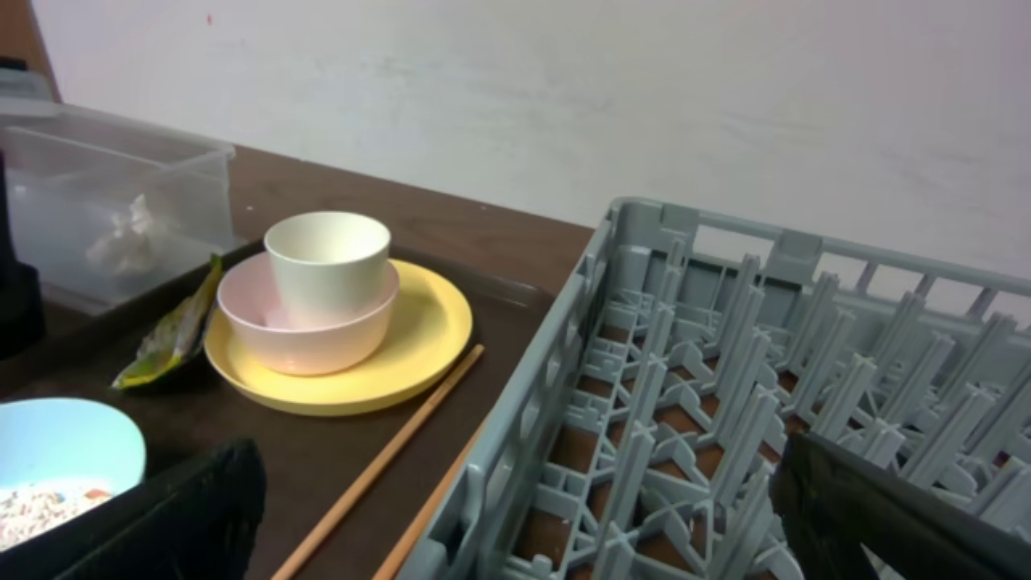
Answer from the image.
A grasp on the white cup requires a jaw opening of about 69mm.
